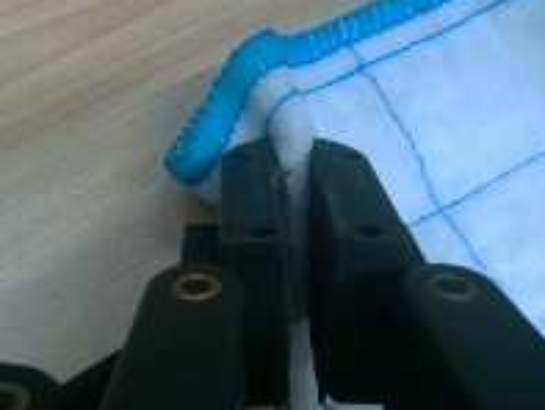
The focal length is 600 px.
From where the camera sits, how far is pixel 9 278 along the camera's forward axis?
10.6cm

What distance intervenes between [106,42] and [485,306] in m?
0.094

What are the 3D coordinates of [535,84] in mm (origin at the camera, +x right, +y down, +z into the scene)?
(50, -23, 117)

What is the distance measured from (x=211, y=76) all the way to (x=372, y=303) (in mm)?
68

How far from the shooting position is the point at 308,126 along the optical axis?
96 millimetres

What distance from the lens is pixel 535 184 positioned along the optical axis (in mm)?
113

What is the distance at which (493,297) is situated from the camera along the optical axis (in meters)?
0.071

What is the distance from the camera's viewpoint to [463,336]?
0.064 m

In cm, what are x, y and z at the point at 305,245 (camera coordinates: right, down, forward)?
(0.5, 0.6, 9.4)

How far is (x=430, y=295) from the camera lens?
70 mm

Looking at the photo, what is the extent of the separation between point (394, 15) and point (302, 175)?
0.125 ft

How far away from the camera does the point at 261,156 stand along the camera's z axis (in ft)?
0.304

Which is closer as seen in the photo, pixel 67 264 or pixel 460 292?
pixel 460 292

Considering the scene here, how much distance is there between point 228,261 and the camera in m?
0.076

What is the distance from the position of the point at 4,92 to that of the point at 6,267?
0.119 feet

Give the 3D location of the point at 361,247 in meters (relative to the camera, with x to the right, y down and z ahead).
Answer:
(0.011, 0.005, 0.075)

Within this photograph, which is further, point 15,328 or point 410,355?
point 15,328

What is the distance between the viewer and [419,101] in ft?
0.368

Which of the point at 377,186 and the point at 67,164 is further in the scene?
the point at 67,164
